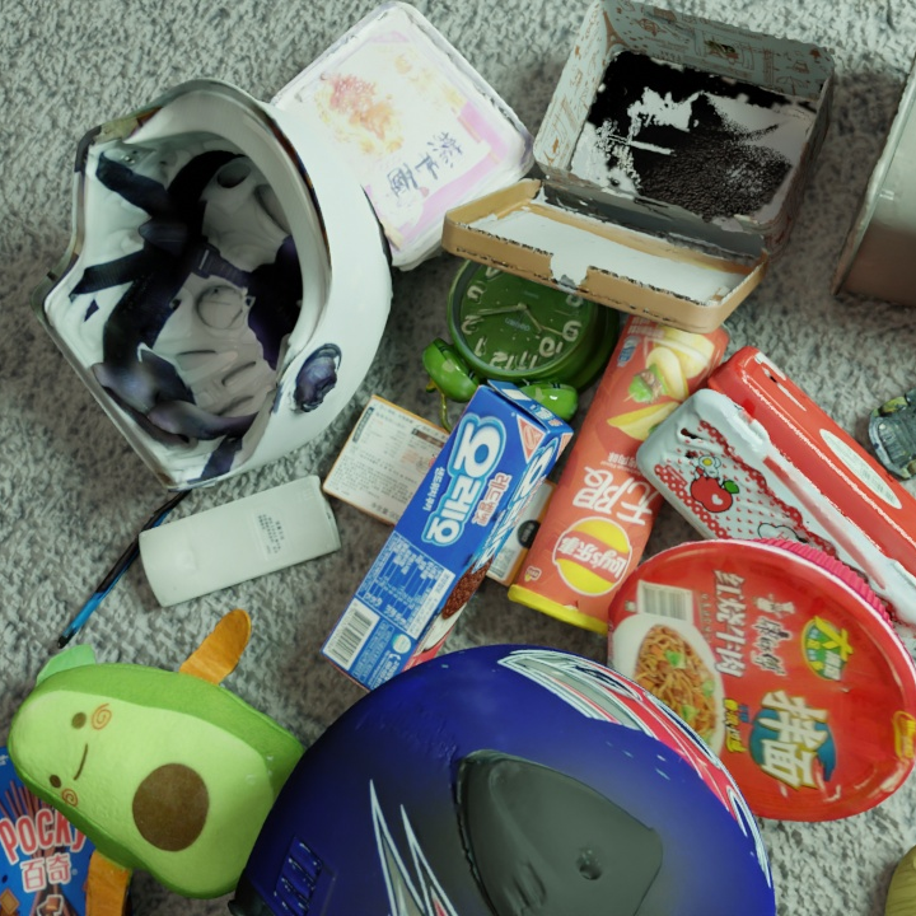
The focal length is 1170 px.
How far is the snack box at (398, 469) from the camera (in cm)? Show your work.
Edges: (339, 453), (526, 548)
Real span across the view ≈ 14.3 cm
Span in the image = sqrt((526 - 339)^2 + (548 - 453)^2) = 210 px
Depth = focal length * real span / span in the image = 1170 * 14.3 / 210 = 79.7 cm
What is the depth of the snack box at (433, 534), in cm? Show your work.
Edges: (535, 400), (358, 683)
Real span across the view ≈ 21.2 cm
Span in the image = sqrt((535 - 358)^2 + (683 - 400)^2) = 334 px
Depth = focal length * real span / span in the image = 1170 * 21.2 / 334 = 74.3 cm
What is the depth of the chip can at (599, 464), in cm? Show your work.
Edges: (681, 330), (555, 619)
Real span across the view ≈ 20.3 cm
Span in the image = sqrt((681 - 555)^2 + (619 - 330)^2) = 315 px
Depth = focal length * real span / span in the image = 1170 * 20.3 / 315 = 75.4 cm
